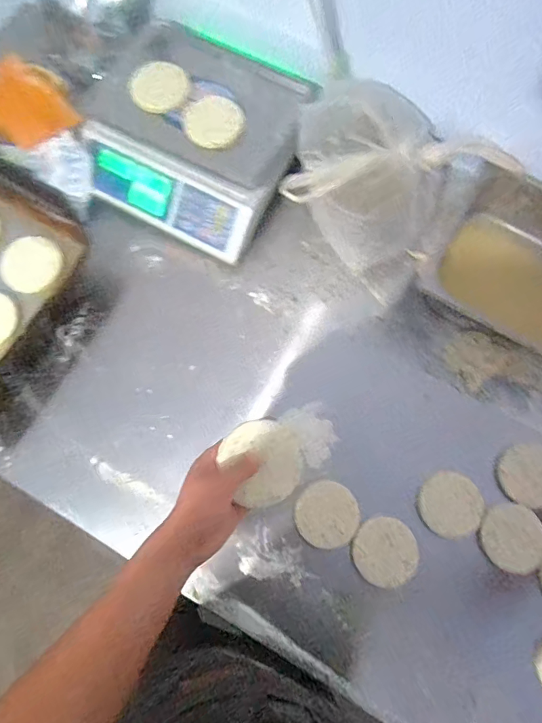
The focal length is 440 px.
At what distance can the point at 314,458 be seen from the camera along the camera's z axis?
0.705 metres

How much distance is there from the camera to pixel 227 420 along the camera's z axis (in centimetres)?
71.9

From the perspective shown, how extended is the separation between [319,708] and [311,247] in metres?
0.711

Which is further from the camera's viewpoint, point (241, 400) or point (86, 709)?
point (241, 400)

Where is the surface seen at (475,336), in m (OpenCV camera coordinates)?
(0.346, -0.042, 0.742)

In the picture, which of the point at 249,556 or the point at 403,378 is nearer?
the point at 249,556

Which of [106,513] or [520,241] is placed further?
[520,241]

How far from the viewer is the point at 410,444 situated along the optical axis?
2.306 ft

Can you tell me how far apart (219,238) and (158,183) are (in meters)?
0.136

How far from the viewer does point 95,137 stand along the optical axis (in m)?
0.737

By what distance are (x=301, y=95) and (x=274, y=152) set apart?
11.3cm

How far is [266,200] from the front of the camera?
733mm

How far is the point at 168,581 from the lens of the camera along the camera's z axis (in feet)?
1.371

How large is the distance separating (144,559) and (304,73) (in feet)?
2.464

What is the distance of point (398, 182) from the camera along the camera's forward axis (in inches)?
26.19

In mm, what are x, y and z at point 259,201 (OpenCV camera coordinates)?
(-19, -263, 718)

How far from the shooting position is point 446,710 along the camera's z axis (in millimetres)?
619

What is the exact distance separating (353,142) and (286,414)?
1.422ft

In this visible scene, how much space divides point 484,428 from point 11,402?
764 millimetres

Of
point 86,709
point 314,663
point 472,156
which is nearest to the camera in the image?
point 86,709

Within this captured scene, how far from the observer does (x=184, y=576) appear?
43.0cm

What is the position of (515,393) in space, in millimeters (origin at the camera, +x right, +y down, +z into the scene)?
(407, 52, 728)

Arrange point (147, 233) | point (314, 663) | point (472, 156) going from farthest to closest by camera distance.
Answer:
1. point (147, 233)
2. point (472, 156)
3. point (314, 663)
